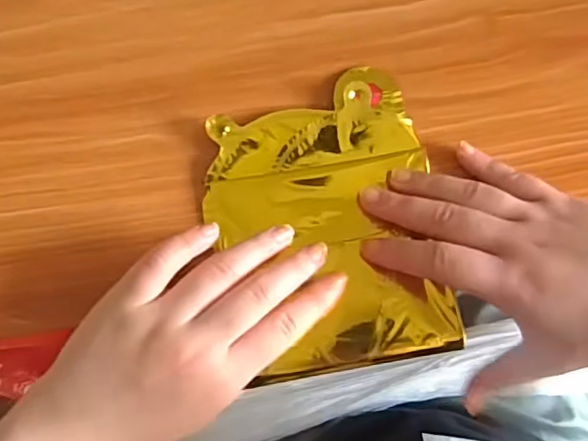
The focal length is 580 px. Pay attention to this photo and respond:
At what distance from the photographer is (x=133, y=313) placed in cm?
28.5

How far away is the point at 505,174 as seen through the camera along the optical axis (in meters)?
0.32

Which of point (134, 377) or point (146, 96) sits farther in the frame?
point (146, 96)

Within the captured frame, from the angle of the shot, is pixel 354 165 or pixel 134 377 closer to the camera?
pixel 134 377

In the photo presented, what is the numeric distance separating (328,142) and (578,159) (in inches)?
5.93

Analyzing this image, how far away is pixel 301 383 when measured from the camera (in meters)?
0.51

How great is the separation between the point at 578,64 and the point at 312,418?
0.35m

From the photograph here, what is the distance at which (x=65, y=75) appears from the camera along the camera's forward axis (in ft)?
1.15

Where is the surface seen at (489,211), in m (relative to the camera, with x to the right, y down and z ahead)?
(0.104, -0.004, 0.300)

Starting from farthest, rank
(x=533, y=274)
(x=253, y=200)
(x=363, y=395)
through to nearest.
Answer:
(x=363, y=395) > (x=253, y=200) > (x=533, y=274)

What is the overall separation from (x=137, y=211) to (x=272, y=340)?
0.355 feet

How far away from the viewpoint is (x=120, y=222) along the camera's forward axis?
0.33m

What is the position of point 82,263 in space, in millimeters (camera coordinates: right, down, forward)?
(-115, 24, 329)

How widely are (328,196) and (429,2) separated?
133 mm

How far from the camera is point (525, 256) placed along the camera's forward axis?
0.28 meters

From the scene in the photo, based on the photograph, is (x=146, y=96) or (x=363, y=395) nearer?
(x=146, y=96)

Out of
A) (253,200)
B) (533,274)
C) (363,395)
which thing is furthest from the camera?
(363,395)

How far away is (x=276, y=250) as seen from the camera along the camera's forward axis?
0.31 m

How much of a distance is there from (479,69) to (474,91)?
0.55 inches

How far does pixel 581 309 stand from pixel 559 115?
0.417 ft

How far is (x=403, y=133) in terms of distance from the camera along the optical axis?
1.102ft

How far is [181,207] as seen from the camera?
13.19 inches

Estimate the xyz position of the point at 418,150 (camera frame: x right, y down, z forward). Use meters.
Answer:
(0.073, -0.040, 0.333)
